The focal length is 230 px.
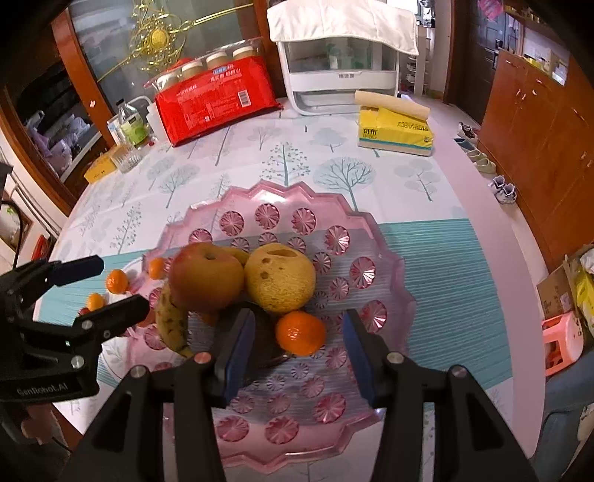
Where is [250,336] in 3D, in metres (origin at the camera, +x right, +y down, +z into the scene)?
(-0.022, 0.038, 0.100)

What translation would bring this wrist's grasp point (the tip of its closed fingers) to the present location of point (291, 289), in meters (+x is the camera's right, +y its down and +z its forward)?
(-0.006, -0.009, 0.051)

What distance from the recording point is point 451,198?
0.928 ft

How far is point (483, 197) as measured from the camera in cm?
27.6

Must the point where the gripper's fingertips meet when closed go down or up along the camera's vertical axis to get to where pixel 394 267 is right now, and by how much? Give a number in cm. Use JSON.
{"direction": "up", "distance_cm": 2.6}

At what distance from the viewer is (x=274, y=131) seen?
43.3 cm

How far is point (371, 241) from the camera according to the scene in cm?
19.5

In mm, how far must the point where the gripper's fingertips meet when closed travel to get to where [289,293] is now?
53

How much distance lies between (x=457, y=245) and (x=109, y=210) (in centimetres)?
70.2

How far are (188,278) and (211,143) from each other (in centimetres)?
41.8

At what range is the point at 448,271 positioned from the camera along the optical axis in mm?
229

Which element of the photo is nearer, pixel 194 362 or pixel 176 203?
pixel 194 362

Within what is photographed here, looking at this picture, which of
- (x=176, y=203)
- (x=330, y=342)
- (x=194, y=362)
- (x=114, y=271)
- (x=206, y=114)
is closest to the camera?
(x=194, y=362)

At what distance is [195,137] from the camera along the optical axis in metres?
0.49

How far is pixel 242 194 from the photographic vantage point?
24.5 centimetres

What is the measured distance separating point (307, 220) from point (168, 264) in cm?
16.4

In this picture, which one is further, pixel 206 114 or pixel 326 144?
pixel 206 114

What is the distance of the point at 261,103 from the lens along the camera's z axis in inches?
17.92

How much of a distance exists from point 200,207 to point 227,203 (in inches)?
1.28

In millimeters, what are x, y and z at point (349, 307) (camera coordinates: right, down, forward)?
(48, 49, 203)

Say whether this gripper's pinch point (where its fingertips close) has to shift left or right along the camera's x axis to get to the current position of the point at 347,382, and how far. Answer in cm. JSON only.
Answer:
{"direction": "right", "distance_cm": 3.9}

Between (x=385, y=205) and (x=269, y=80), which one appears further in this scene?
(x=269, y=80)

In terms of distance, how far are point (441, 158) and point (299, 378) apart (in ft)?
1.38

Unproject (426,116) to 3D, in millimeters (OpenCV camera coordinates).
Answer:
(221, -239, 292)

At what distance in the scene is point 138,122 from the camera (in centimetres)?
49.4

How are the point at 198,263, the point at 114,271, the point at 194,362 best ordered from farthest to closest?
the point at 114,271 > the point at 198,263 > the point at 194,362

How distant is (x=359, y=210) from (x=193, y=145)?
433 millimetres
